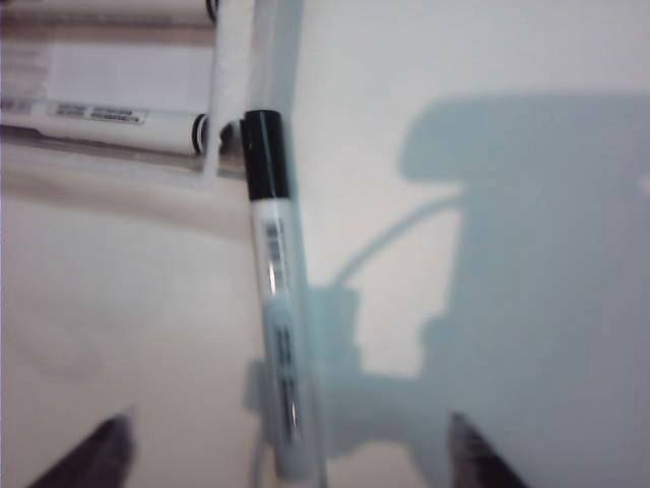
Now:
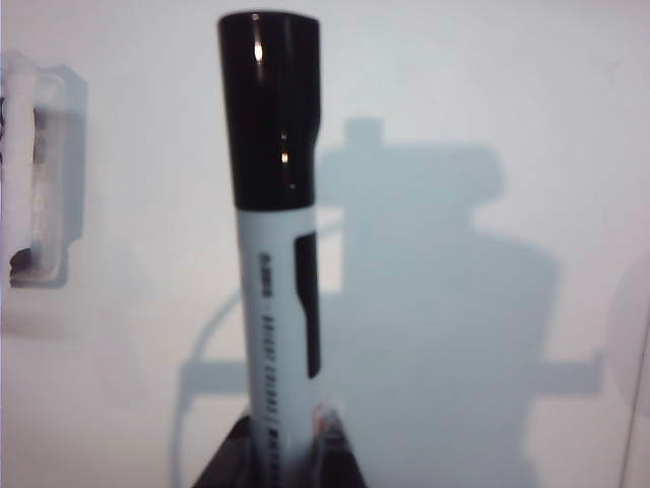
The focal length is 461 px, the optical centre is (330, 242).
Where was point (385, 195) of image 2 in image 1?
out of view
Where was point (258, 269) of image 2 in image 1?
moved
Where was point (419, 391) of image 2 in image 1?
out of view
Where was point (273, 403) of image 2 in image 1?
moved
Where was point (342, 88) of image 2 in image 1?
out of view
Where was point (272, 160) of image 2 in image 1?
moved
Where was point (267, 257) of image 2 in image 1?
moved
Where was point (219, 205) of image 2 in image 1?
[474, 95]
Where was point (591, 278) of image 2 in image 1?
out of view
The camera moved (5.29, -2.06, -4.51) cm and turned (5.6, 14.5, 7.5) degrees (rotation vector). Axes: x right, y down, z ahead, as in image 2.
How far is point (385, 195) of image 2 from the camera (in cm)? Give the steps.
In image 1: out of view, so can't triangulate
Depth by eye ≈ 21.5 cm
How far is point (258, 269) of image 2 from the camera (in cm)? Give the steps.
In image 1: it moved, so can't triangulate
Depth by eye ≈ 7.0 cm
